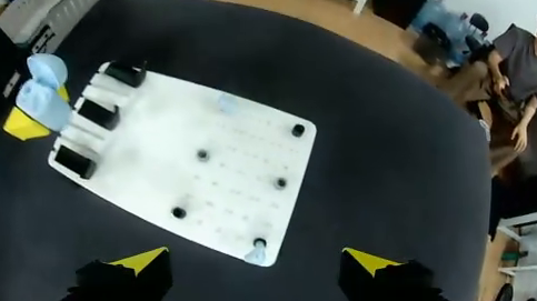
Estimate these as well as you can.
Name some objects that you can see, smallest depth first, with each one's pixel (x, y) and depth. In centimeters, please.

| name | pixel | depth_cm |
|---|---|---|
| light blue plastic part | [257, 254] | 20.6 |
| white board | [215, 169] | 23.0 |
| black bag | [433, 44] | 121.7 |

